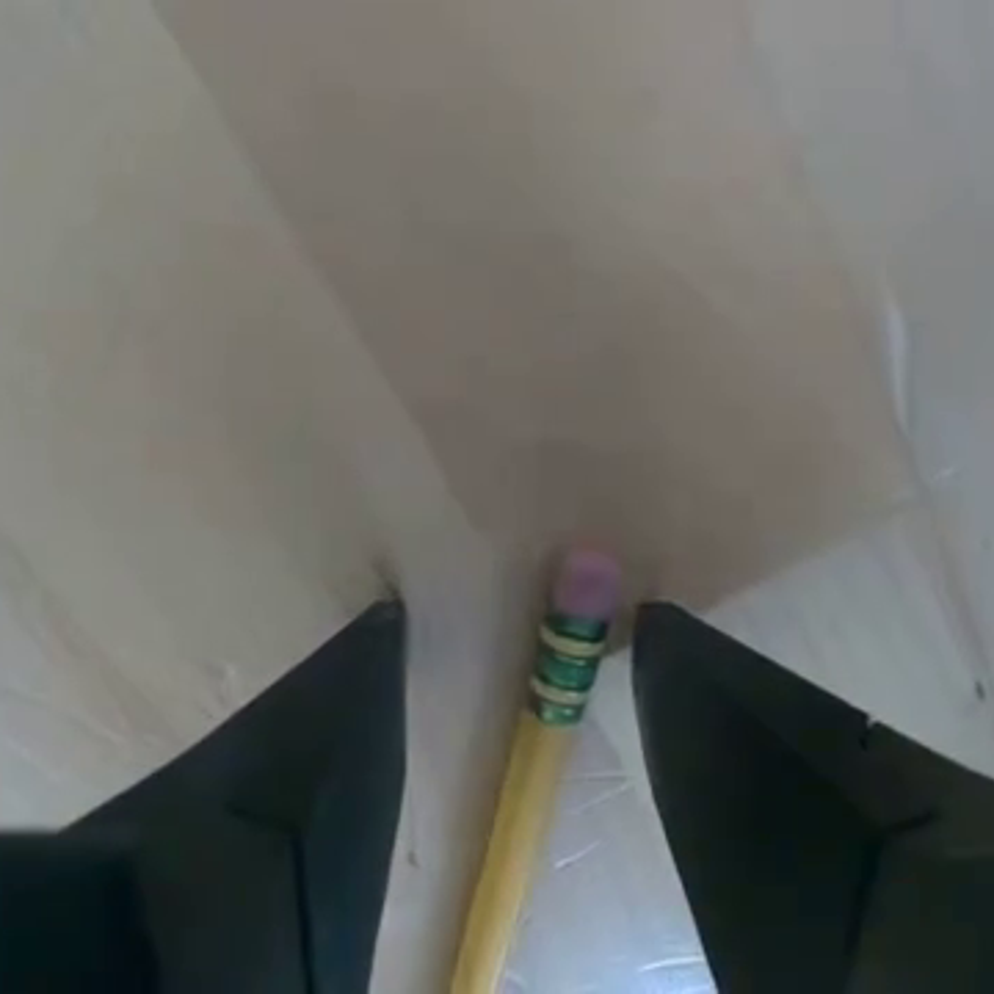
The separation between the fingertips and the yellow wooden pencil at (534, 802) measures 0.019 m.
